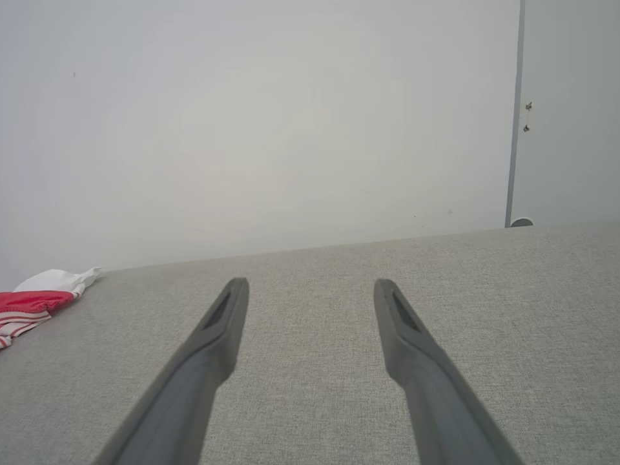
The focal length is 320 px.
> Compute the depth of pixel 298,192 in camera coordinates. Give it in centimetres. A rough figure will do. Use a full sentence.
Along the camera's viewing axis, pixel 298,192 is 64 centimetres out.
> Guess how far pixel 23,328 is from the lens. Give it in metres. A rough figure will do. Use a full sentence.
Pixel 23,328 is at a depth of 0.41 metres.
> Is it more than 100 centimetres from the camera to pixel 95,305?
No
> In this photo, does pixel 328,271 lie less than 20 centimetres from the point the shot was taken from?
No
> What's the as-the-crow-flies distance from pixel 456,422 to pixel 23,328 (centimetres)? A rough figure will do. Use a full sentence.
From pixel 456,422 to pixel 23,328 it is 55 centimetres.
